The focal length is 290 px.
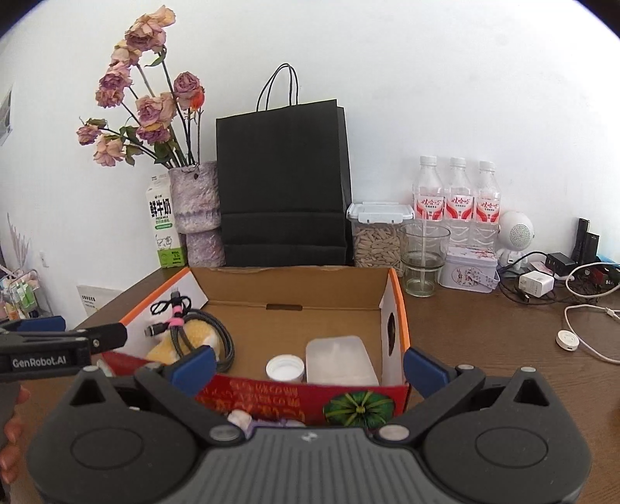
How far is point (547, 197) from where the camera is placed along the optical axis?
46.2cm

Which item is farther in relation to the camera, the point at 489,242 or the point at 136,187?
the point at 136,187

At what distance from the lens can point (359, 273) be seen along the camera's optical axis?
0.411 m

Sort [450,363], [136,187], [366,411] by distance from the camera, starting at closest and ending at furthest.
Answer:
[366,411]
[450,363]
[136,187]

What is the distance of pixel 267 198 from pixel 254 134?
12.7cm

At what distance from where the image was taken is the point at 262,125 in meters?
0.476

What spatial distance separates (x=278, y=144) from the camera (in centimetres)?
48.1

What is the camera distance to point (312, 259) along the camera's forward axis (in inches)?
21.56

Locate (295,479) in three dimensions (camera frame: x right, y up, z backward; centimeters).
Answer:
(-0.3, -3.6, -4.3)

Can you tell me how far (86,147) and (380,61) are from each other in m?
0.978

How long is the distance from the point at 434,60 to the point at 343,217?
397mm

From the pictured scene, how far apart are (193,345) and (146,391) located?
24.5cm

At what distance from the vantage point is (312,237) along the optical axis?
53.2cm

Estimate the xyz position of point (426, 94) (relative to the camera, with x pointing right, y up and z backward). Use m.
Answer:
(0.233, 0.373, -0.458)

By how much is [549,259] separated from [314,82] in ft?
2.114

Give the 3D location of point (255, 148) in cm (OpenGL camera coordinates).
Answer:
(-10.5, 24.7, -49.6)

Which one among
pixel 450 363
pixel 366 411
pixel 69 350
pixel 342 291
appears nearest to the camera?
pixel 69 350

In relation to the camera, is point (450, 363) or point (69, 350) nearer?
point (69, 350)

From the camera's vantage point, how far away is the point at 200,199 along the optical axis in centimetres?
55.9

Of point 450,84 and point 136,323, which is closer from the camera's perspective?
point 136,323

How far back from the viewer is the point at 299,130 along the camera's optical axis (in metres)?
0.459

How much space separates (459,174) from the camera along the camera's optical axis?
480 mm

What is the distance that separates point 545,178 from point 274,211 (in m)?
0.600
